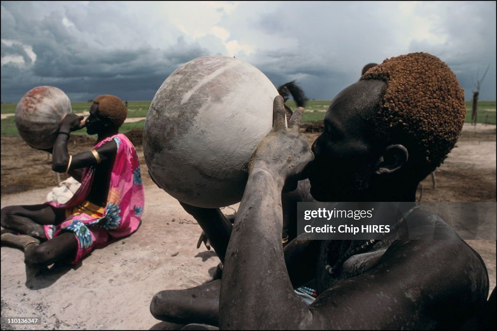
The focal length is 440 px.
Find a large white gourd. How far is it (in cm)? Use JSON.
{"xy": [207, 129], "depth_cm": 78.9}
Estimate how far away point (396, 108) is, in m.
0.787
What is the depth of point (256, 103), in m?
0.823
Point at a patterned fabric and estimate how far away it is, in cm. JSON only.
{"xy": [115, 207], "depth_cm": 222.2}
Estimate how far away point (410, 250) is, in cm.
72.8
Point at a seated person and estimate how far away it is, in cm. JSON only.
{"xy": [349, 169], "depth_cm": 84.4}
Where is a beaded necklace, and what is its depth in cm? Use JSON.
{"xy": [365, 244], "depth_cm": 89.9}
